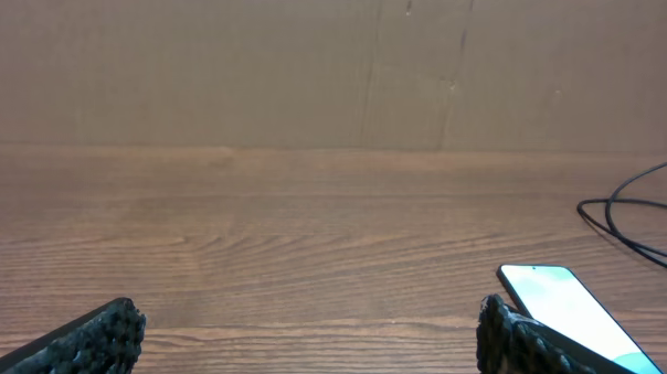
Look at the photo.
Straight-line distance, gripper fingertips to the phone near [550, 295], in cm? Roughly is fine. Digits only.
34
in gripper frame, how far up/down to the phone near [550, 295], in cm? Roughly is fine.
16 down
